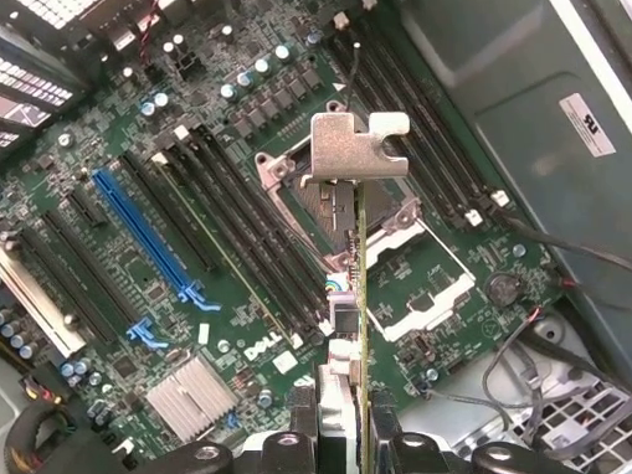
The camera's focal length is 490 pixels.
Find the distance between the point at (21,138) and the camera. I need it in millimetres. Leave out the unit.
297

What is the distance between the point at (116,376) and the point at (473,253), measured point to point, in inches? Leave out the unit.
9.8

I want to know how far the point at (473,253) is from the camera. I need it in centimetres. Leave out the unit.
32.2

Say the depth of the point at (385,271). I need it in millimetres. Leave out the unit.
321

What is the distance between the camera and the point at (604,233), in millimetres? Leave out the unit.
251

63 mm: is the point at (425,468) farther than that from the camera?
yes

